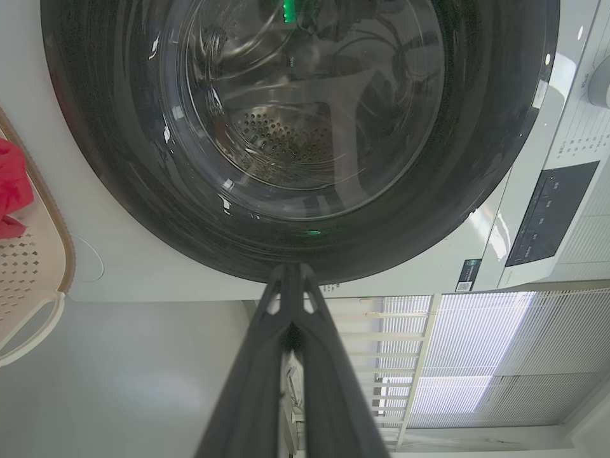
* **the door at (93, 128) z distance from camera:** 30.8cm
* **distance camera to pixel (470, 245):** 41.8cm
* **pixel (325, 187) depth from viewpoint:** 39.2cm
